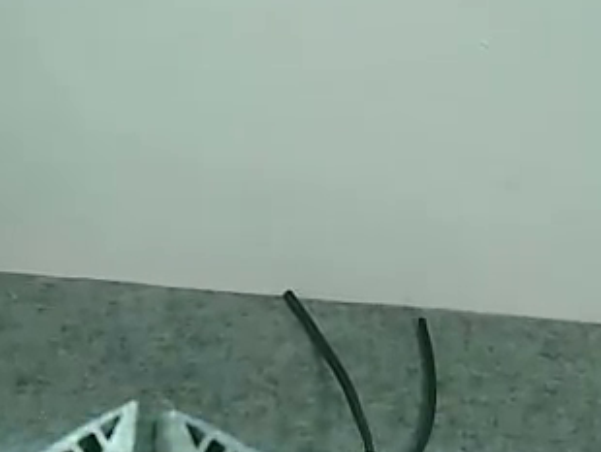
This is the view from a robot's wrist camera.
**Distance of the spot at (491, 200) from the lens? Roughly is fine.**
Roughly 425mm.

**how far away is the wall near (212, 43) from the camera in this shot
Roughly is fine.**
Roughly 368mm.

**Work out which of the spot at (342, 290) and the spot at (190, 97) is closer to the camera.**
The spot at (190, 97).

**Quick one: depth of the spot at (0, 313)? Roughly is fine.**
Roughly 434mm.

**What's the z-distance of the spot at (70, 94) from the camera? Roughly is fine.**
Roughly 385mm.

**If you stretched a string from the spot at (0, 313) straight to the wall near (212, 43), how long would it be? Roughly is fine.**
Roughly 179mm.

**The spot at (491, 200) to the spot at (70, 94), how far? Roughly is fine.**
Roughly 202mm.

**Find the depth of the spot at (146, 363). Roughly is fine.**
Roughly 421mm.

